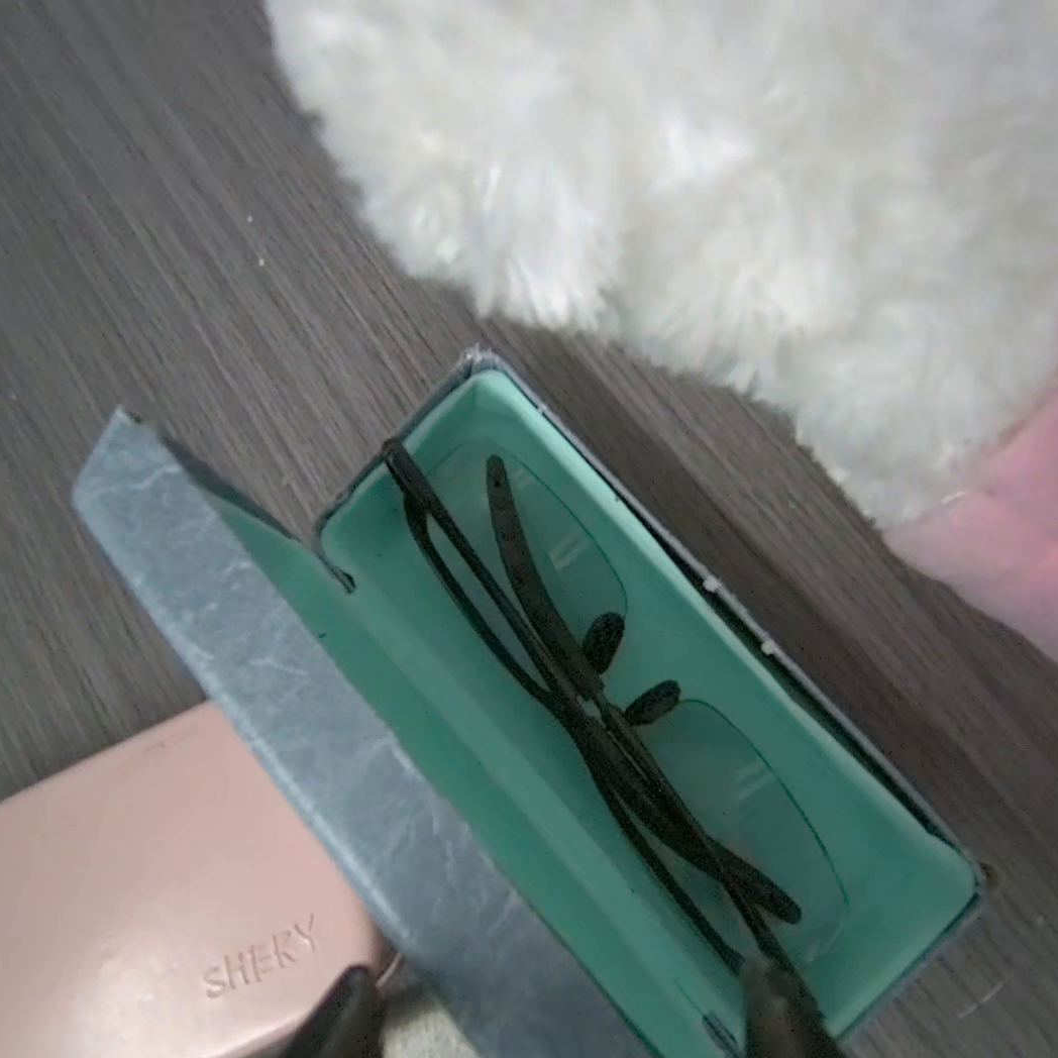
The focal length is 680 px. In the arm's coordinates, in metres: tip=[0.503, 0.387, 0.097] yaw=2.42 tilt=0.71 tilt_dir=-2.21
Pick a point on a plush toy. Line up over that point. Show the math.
Plush toy: at (689, 157)
Going straight down, the gripper lands at: (605, 911)
Error right in the image ≈ 0.014 m
Error up in the image ≈ 0.091 m
Image right, in the arm's axes = (cos(yaw), sin(yaw)) = (cos(2.42), sin(2.42)) = (-0.751, 0.661)
Image up, in the arm's axes = (-sin(yaw), cos(yaw)) = (-0.661, -0.751)
Move = error right * image right + error up * image up = 0.014 * (-0.751, 0.661) + 0.091 * (-0.661, -0.751) = (-0.071, -0.059) m
New position = tip + move = (0.503, 0.387) + (-0.071, -0.059) = (0.432, 0.328) m
Length of the move = sqrt((-0.071)^2 + (-0.059)^2) = 0.092 m
Already lined up (within 0.02 m)? 0.092 >= 0.02, so no
